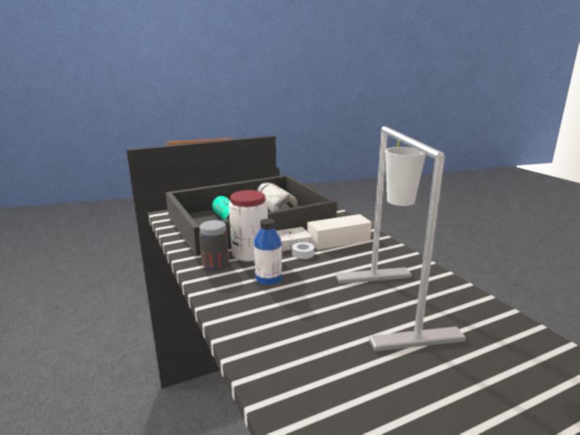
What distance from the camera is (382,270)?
0.938m

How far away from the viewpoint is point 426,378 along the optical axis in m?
0.648

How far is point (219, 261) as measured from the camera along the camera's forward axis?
0.960 metres

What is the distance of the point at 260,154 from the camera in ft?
5.669

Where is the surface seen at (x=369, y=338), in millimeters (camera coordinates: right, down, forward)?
(135, 206, 729)

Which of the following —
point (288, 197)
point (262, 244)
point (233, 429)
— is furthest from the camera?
point (233, 429)

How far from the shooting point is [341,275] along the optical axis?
921 millimetres

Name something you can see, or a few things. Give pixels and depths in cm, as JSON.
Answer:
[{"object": "cup", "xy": [403, 174], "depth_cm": 71.2}, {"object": "jar", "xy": [214, 244], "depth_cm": 94.2}]

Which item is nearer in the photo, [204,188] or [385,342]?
[385,342]

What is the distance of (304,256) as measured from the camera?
1017mm

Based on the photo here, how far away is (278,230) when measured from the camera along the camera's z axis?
110.5cm

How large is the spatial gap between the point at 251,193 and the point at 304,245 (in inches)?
7.25

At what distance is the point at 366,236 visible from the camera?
3.625 feet

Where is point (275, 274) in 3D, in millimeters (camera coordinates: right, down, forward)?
(-30, 120, 907)

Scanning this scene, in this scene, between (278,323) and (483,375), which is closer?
(483,375)

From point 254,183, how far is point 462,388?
895 mm

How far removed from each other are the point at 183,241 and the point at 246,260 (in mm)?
210

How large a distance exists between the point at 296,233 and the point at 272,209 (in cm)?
18.0
